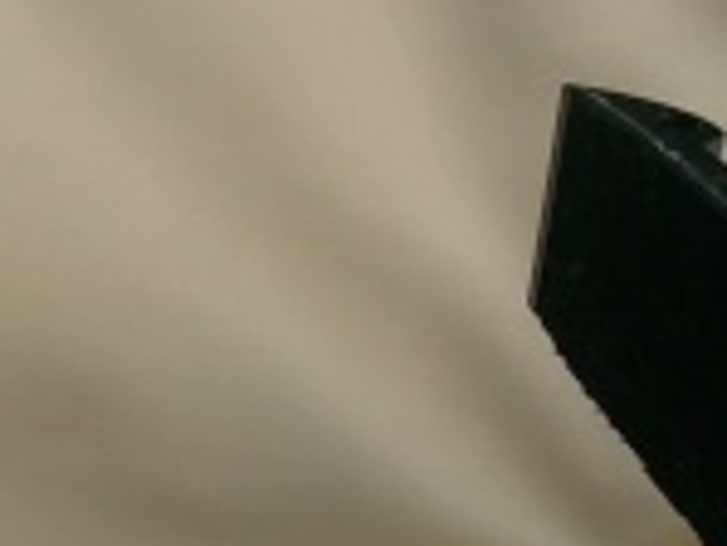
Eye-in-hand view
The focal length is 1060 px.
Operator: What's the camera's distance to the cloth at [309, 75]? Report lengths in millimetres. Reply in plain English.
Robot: I'd say 192 millimetres.
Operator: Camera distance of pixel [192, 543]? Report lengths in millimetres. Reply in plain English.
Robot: Depth: 146 millimetres.
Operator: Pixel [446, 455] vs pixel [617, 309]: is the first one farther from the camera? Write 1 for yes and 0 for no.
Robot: 1
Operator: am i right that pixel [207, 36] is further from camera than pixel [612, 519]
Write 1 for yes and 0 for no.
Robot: 1
